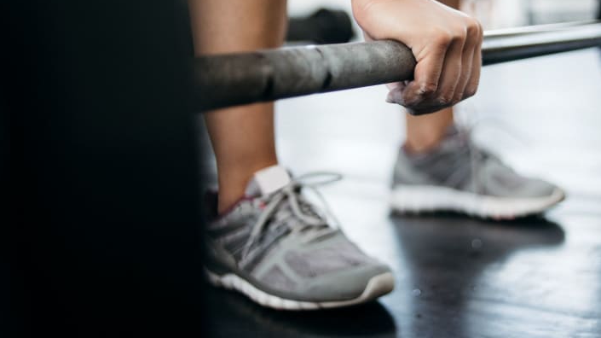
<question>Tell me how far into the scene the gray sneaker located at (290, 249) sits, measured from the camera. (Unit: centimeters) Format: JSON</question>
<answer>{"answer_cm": 129}</answer>
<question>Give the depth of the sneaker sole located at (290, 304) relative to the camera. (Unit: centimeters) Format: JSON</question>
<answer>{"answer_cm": 124}</answer>
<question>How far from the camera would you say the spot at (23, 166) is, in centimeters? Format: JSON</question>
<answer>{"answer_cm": 78}</answer>
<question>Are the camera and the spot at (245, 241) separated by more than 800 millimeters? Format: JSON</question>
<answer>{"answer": true}</answer>
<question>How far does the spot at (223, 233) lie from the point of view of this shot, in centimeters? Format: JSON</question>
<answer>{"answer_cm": 133}</answer>
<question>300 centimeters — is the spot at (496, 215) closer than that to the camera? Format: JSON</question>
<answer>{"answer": true}</answer>
